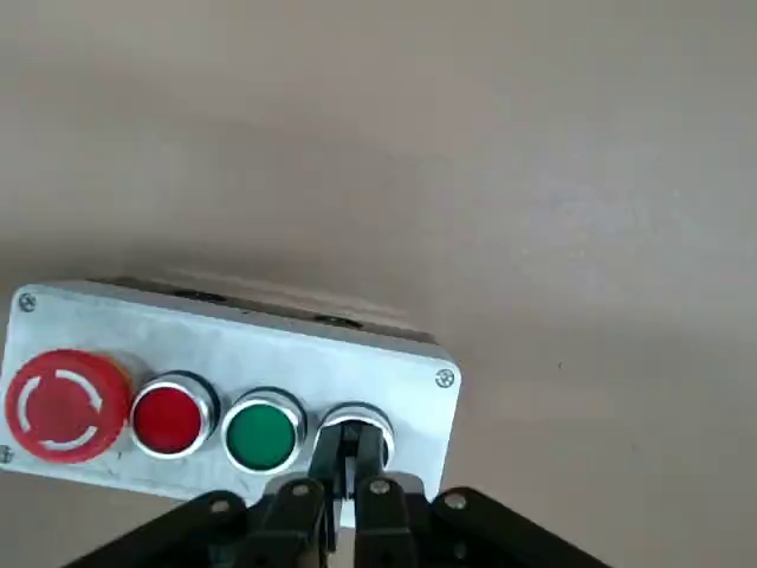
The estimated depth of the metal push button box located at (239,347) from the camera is 16.6 centimeters.
